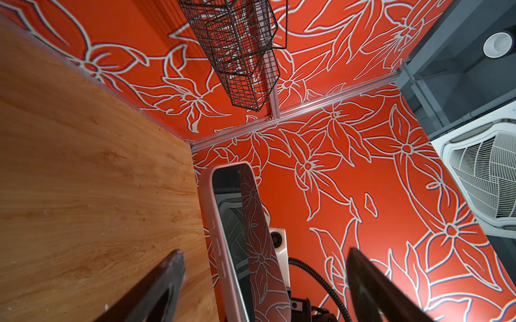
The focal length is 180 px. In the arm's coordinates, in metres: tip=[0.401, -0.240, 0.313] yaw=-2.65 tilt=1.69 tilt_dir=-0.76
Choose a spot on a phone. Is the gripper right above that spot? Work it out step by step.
Phone: at (257, 300)
Where the gripper would land: left of the picture
Gap right in the picture: about 0.053 m
Gap up in the picture: about 0.036 m
Picture right, in the arm's axes = (cos(yaw), sin(yaw)) = (cos(-2.65), sin(-2.65)) = (-0.882, -0.472)
Picture up, in the arm's axes = (-sin(yaw), cos(yaw)) = (0.472, -0.882)
Move = gap right * picture right + gap up * picture up = 0.053 * (-0.882, -0.472) + 0.036 * (0.472, -0.882) = (-0.030, -0.057) m
New position = tip + move = (0.401, -0.240) + (-0.030, -0.057) = (0.371, -0.297) m
Distance to move = sqrt((-0.030)^2 + (-0.057)^2) = 0.064 m
Lined up (within 0.02 m)? 0.064 >= 0.02, so no
